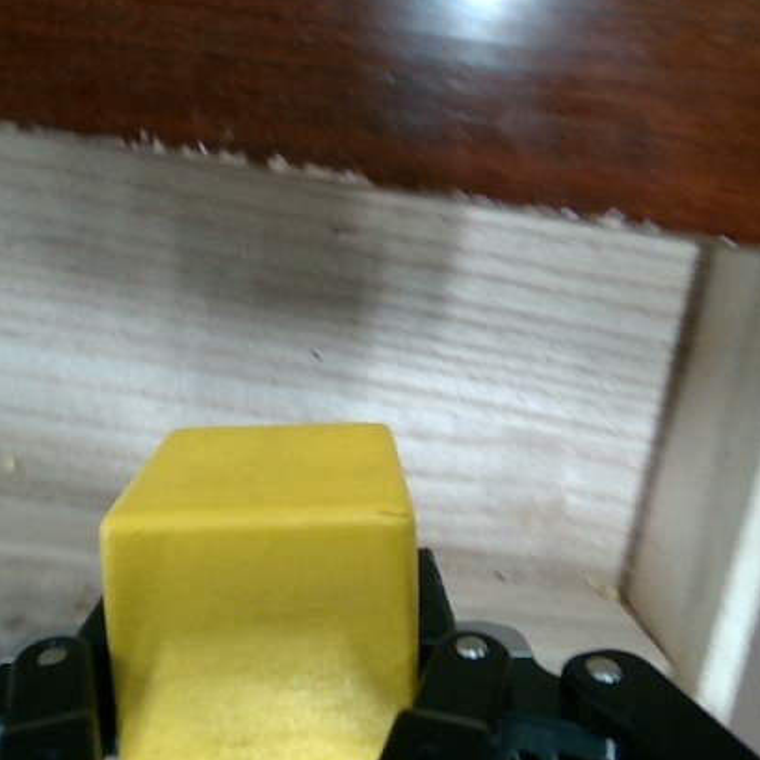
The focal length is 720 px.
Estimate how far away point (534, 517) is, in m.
0.238
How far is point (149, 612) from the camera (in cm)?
11.7
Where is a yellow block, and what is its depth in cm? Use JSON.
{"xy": [259, 560], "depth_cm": 11.7}
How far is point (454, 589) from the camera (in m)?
0.229
